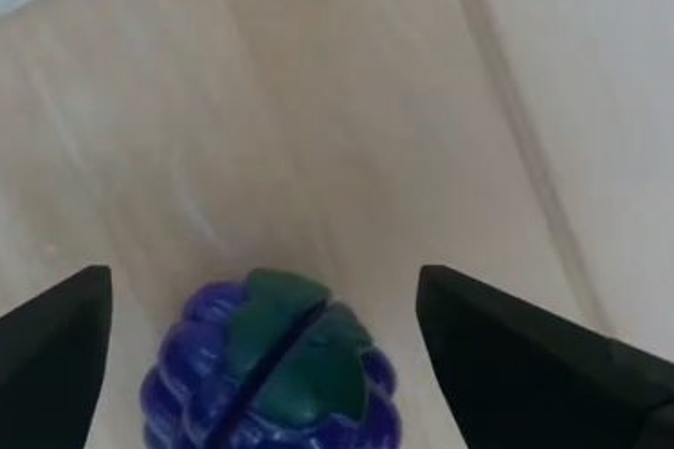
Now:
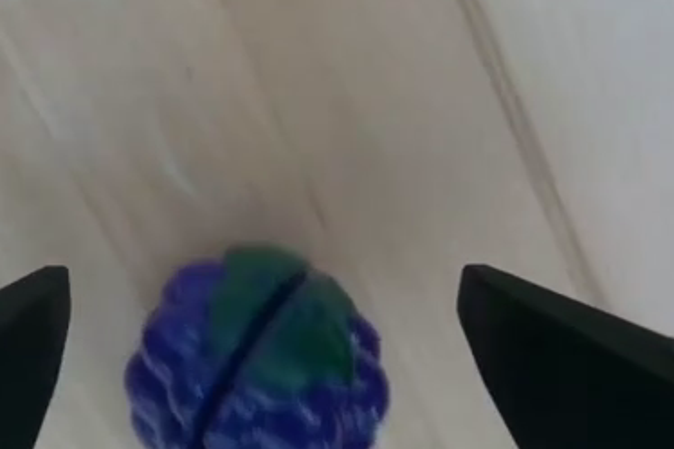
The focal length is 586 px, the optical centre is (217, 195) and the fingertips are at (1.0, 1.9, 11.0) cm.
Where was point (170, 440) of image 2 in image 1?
out of view
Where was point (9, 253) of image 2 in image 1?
[25, 268]
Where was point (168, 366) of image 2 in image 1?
[185, 386]
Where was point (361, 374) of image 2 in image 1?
[373, 409]
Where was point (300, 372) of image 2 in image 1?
[312, 403]
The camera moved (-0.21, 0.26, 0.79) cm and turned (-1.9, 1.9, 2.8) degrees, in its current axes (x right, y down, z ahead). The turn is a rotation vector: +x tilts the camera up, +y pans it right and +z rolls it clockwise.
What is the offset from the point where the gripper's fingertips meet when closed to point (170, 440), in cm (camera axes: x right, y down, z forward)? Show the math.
Same point in image 1: out of view, so can't triangulate
Depth ≈ 11.1 cm
Right of the camera = (x − centre x) × depth / focal length = (170 − 217) × 11.1 / 586 = -0.9 cm
Down from the camera = (y − centre y) × depth / focal length = (440 − 195) × 11.1 / 586 = 4.6 cm
Offset = (right, down, depth) − fingertips = (-0.9, 4.6, 11.1) − (1.0, 1.9, 11.0) = (-1.9, 2.7, 0.1) cm
Between the fingers? no
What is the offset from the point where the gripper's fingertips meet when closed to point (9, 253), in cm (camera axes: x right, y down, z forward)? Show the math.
Same point in image 1: (25, 268)
Lens distortion: small
With the camera's turn undone = (25, 268) rotated by (1.9, -1.9, -2.8) degrees = (7, 259)
Parallax in y = 259 − 253 = 6 px, too small to triangulate
Depth ≈ 12.9 cm
Right of the camera = (x − centre x) × depth / focal length = (9 − 217) × 12.9 / 586 = -4.6 cm
Down from the camera = (y − centre y) × depth / focal length = (253 − 195) × 12.9 / 586 = 1.3 cm
Offset = (right, down, depth) − fingertips = (-4.6, 1.3, 12.9) − (1.0, 1.9, 11.0) = (-5.6, -0.6, 1.9) cm
Between the fingers? no
